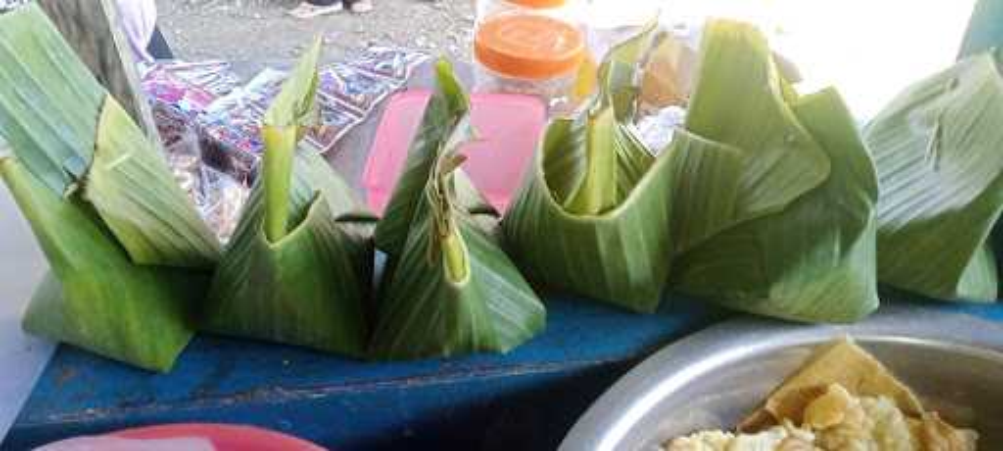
Distance from camera: which is greater, the orange jar lid @ (529, 46) or pixel (375, 361)? Answer in a sentence.
Of the orange jar lid @ (529, 46) and pixel (375, 361), the more distant from the viewpoint is the orange jar lid @ (529, 46).

Distance from camera: which is greater, the red plastic container @ (484, 155) or pixel (770, 110)? Answer in a sentence.
Of the red plastic container @ (484, 155) and pixel (770, 110), the more distant from the viewpoint is the red plastic container @ (484, 155).

Judging from the image, how far is the cone-shaped leaf wrapper @ (296, 242) from pixel (508, 377)? Answer in a sentence.
A straight line from the cone-shaped leaf wrapper @ (296, 242) to pixel (508, 377) would be 18.9 cm long.

How far away does the green leaf tip @ (286, 138) sit from the point where this was shot? Answer in a sentence.
In camera coordinates, the green leaf tip @ (286, 138) has a depth of 98.6 cm.

If I drew a straight line from the green leaf tip @ (286, 138) to the orange jar lid @ (529, 46), how long would it be? Answer in a sentence.
The real-world distance between the green leaf tip @ (286, 138) and the orange jar lid @ (529, 46) is approximately 46.8 cm.

Say the depth of the cone-shaped leaf wrapper @ (296, 242). Answer in a sentence.
Seen from the camera, the cone-shaped leaf wrapper @ (296, 242) lies at a depth of 103.5 cm.

Give me the depth of pixel (508, 377). Answer in a sentence.
Pixel (508, 377) lies at roughly 110.3 cm from the camera.

